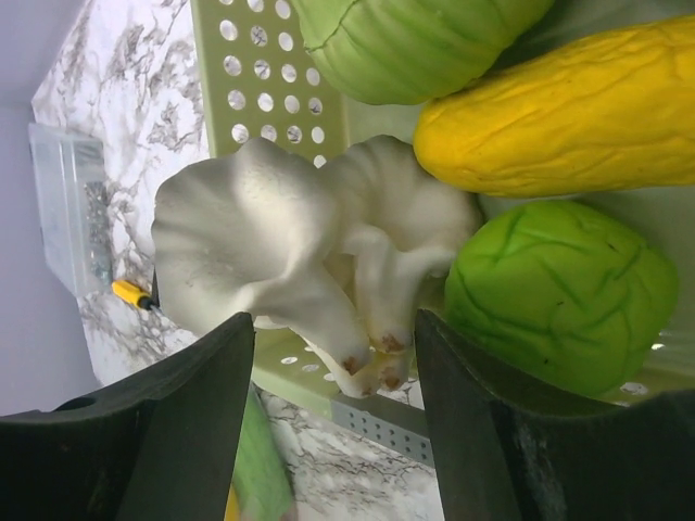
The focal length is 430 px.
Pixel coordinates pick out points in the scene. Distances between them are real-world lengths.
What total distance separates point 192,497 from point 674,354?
0.532ft

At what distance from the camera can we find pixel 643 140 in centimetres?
11.3

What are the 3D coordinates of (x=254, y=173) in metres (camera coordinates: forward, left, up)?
(0.149, 0.033, 0.031)

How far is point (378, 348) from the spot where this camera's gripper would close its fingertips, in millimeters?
21

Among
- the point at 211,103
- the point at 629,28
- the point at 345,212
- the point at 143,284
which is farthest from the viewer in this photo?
the point at 143,284

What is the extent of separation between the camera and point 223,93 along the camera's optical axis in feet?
0.619

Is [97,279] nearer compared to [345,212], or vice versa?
[345,212]

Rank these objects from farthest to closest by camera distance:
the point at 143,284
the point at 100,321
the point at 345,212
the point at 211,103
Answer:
the point at 100,321, the point at 143,284, the point at 211,103, the point at 345,212

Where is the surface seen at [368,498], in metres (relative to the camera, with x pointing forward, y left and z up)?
(0.292, -0.013, -0.163)

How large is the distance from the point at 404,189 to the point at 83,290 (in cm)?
52.1

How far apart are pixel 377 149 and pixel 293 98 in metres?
0.070

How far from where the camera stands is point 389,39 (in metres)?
0.123

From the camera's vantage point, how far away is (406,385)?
0.249m

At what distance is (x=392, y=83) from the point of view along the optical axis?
13.8 cm

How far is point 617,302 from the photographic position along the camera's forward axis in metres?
0.120

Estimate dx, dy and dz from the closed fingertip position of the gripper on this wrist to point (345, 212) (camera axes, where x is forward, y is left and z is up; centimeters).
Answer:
(0.9, -0.4, 3.8)

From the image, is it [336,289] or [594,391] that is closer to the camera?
[594,391]

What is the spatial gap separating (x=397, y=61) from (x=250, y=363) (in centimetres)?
10.4

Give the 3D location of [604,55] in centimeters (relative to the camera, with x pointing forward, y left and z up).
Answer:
(11.7, -7.1, 5.8)

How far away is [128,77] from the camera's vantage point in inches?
16.73

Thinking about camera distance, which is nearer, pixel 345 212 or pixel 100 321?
pixel 345 212

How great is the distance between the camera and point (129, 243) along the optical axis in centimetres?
50.2

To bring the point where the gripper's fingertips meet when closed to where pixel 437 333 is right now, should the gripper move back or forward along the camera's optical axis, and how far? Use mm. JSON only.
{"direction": "back", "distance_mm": 36}

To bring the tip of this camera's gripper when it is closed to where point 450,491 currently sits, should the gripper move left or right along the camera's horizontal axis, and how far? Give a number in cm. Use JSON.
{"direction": "right", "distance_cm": 2.8}

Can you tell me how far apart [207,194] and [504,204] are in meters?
0.117

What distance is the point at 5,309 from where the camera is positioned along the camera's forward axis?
2.257 feet

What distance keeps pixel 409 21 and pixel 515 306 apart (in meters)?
0.087
